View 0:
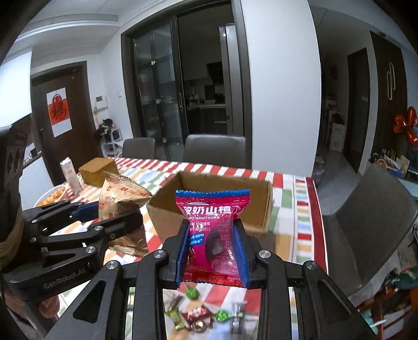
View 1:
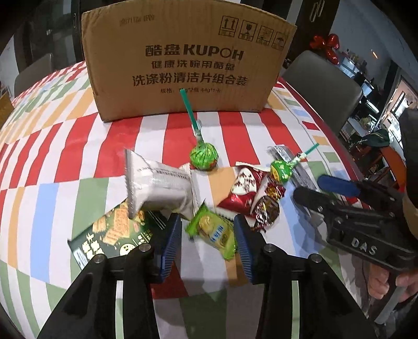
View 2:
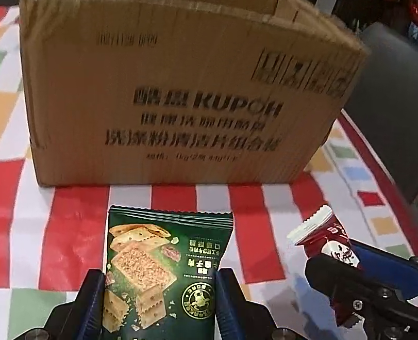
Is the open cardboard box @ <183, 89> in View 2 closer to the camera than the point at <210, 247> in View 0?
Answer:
no
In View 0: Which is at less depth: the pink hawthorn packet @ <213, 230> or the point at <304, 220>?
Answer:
the pink hawthorn packet @ <213, 230>
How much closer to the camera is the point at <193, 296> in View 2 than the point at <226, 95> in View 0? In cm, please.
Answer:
138.2 centimetres
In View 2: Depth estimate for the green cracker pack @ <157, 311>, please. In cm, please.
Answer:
10.3 centimetres
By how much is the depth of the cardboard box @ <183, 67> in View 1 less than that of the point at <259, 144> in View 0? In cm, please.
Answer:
122.5 centimetres
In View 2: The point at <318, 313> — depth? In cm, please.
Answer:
21.3 centimetres
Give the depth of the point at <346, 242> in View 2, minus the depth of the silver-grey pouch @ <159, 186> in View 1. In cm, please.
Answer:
5.3 centimetres
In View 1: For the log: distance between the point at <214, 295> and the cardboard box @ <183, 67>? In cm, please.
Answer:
20.9 centimetres
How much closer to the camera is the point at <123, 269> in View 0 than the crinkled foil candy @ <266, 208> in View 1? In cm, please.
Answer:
5.9 centimetres
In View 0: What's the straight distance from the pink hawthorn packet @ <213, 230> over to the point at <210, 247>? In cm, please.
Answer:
1.1 centimetres
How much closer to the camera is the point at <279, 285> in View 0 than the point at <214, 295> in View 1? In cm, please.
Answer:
4.4 centimetres
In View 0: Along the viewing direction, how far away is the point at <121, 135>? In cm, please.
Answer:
204.5 centimetres
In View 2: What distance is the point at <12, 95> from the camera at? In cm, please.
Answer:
28.7 centimetres
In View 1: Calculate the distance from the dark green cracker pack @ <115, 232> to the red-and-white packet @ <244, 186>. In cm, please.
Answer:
10.8 centimetres
